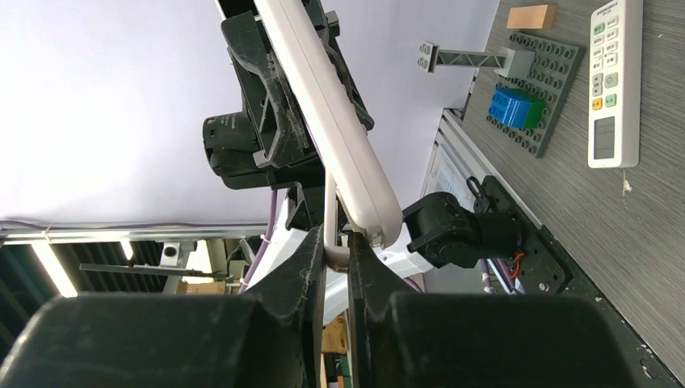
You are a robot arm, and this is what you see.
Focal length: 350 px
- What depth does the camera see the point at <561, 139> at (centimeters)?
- I'd estimate 39.5 cm.
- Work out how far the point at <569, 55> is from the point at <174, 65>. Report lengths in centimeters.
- Looks like 57.4 cm.
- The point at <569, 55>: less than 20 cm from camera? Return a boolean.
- false
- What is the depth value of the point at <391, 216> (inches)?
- About 4.4 in.
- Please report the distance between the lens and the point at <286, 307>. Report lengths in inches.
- That's 2.6 in.
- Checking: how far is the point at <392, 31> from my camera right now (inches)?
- The point at <392, 31> sits about 23.3 in away.
